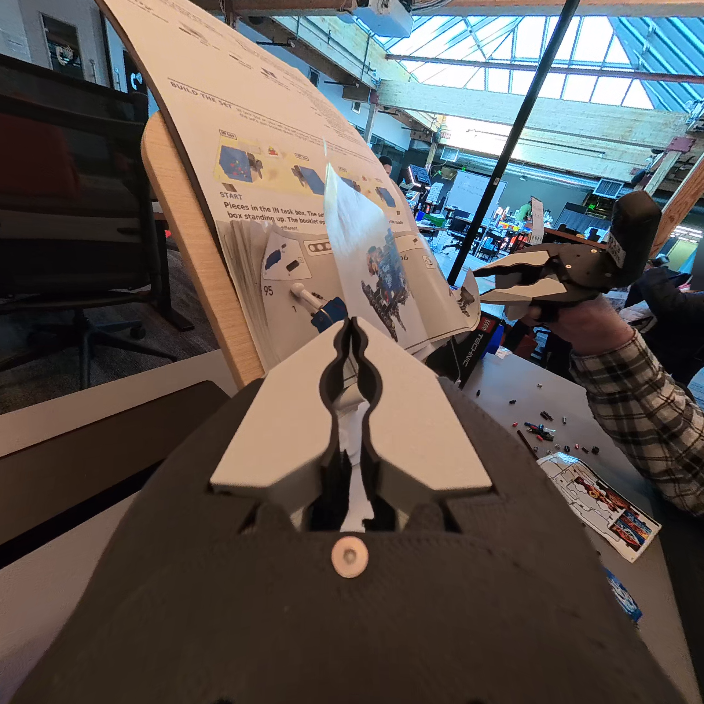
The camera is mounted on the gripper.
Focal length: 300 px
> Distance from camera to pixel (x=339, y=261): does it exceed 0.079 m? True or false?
true
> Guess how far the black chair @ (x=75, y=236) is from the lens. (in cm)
94.0 cm
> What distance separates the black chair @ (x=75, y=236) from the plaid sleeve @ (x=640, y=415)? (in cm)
144.9 cm
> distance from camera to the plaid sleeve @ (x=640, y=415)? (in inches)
15.4 in
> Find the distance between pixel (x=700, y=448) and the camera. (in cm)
36.9 cm
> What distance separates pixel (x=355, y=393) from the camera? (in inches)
8.6 in
